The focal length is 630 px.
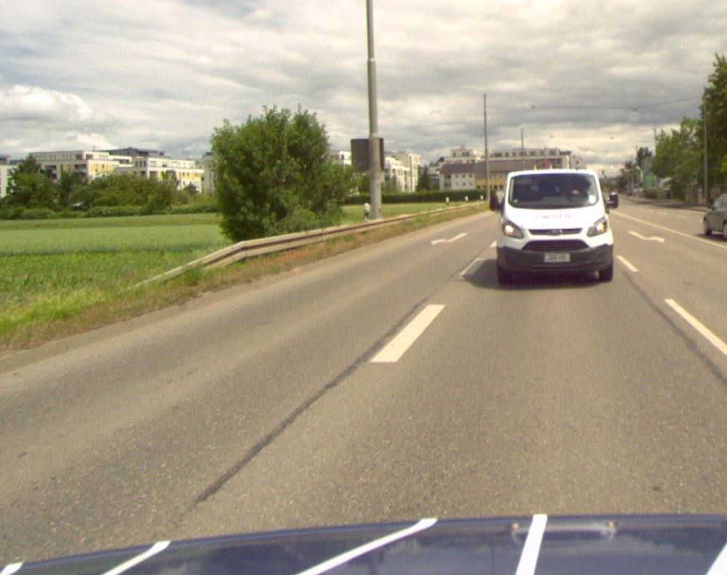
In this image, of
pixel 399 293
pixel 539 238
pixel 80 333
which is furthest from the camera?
pixel 399 293

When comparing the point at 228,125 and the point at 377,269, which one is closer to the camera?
the point at 377,269

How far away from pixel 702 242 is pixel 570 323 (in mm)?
12614

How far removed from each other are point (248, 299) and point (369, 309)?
7.83 ft

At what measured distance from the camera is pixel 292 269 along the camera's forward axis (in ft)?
43.8

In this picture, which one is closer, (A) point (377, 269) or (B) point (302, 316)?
(B) point (302, 316)

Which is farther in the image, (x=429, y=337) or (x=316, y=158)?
(x=316, y=158)

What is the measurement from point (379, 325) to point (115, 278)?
730 inches

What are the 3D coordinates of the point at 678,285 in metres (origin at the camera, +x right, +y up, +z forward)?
(5.30, -0.05, 9.87)

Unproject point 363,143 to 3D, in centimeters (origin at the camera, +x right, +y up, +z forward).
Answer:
(12, 533, 2373)

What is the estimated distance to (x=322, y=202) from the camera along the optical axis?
19110 millimetres

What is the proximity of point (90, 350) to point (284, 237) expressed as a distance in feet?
25.9

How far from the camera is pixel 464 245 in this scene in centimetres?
1932

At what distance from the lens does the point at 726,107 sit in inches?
1931

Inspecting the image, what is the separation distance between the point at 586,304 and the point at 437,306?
2225 mm

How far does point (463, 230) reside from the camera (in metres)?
26.3

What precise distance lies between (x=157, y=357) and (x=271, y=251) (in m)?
6.90

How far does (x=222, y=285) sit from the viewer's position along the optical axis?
36.9 ft

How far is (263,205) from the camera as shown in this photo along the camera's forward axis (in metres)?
15.3

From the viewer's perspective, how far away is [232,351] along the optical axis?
7.80 metres

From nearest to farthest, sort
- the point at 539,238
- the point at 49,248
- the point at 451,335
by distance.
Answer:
the point at 451,335, the point at 539,238, the point at 49,248

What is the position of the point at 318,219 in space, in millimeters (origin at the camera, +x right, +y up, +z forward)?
(-1087, 1916, 18489)

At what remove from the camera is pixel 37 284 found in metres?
24.7
